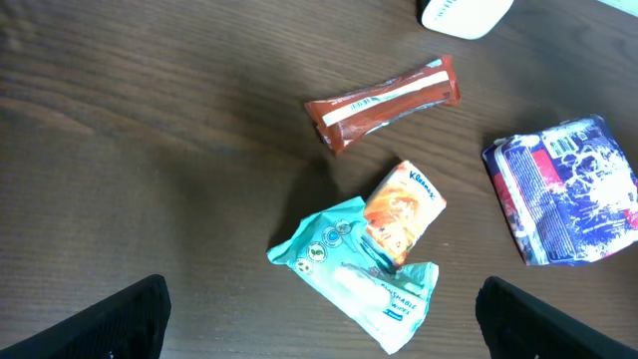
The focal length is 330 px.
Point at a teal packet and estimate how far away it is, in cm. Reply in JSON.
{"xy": [382, 297], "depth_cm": 21.2}
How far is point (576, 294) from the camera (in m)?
0.321
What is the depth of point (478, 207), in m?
0.312
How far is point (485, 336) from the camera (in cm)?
9.2
